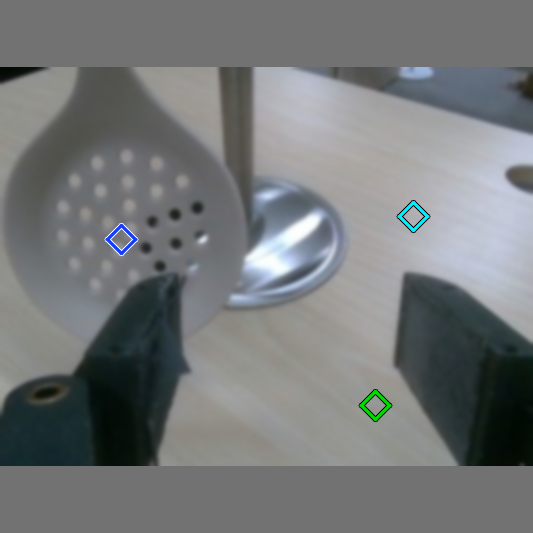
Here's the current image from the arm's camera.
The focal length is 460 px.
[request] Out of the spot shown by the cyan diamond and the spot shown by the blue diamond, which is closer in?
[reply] the spot shown by the blue diamond
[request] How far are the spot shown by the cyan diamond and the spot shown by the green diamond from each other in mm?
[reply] 168 millimeters
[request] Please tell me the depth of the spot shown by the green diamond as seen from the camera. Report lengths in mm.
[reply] 236 millimeters
